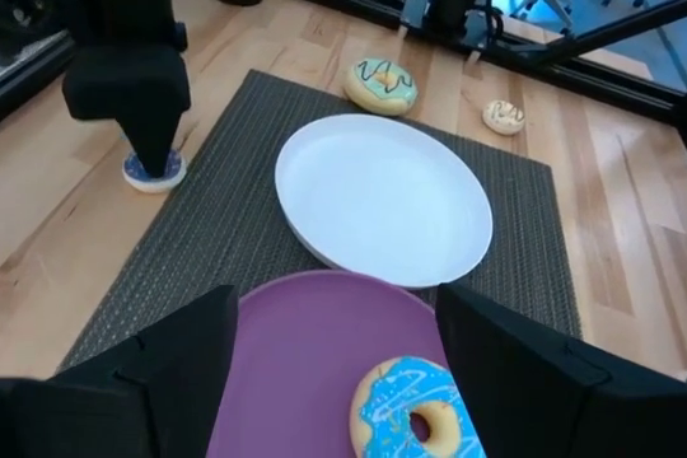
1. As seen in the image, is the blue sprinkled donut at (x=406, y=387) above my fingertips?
No.
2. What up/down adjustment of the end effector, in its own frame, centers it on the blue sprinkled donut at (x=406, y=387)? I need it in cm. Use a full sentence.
For the arm to point straight at the blue sprinkled donut at (x=406, y=387), its up/down shift in gripper coordinates is 11.4 centimeters down.
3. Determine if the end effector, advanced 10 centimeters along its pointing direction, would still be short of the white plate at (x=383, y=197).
yes
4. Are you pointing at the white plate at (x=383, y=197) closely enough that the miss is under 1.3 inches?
no
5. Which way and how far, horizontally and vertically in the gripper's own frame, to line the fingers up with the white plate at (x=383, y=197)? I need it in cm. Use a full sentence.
Aligning the claw with the white plate at (x=383, y=197) in gripper coordinates takes 6.3 centimeters right and 4.4 centimeters down.
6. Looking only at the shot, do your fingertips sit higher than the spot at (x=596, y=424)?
Yes.
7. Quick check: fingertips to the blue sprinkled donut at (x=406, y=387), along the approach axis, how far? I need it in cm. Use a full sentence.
The axial distance from the jaws to the blue sprinkled donut at (x=406, y=387) is 10.2 centimeters.
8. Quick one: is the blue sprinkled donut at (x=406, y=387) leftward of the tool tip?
no
